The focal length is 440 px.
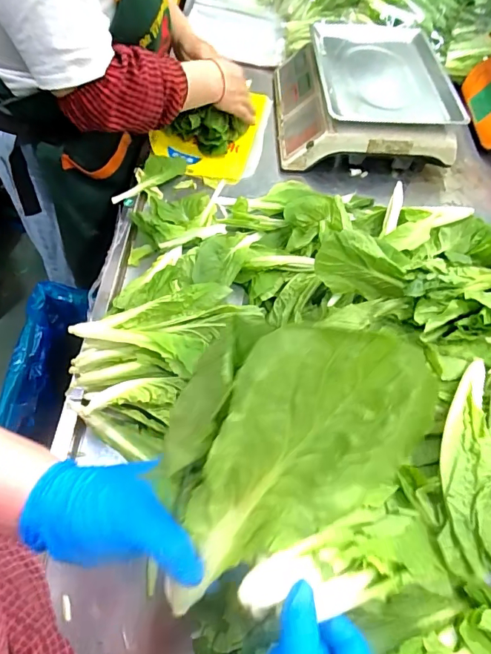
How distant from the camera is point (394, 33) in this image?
0.915m

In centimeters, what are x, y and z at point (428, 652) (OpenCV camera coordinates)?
(15.4, 27.5, 37.5)

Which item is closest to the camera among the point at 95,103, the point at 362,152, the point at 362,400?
the point at 362,400

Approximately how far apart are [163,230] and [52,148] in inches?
10.57

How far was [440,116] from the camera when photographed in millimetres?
787

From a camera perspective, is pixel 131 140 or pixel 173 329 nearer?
pixel 173 329

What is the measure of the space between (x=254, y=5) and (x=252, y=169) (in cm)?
61.1

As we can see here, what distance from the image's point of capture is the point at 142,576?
0.477 m

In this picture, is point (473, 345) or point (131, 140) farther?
point (131, 140)

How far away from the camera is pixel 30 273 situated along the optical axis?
1.632 m

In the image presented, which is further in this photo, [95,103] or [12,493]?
[95,103]

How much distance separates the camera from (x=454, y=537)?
0.377 metres

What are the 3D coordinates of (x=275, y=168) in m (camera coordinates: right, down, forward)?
(0.055, -0.291, 0.818)

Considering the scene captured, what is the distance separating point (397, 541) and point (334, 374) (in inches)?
7.27

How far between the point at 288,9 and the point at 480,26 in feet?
1.449

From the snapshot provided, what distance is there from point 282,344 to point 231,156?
0.711 metres

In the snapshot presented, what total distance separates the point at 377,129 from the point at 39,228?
0.674m

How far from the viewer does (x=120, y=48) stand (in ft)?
1.961

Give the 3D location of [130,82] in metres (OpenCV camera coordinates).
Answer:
(-0.156, -0.333, 0.605)

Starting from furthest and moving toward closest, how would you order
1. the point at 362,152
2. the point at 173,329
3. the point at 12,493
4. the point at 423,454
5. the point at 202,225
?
the point at 362,152 > the point at 202,225 > the point at 173,329 > the point at 423,454 > the point at 12,493

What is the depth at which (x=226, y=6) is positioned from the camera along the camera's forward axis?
3.727 ft

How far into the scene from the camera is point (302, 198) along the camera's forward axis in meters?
0.726

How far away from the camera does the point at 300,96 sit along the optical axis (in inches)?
33.60
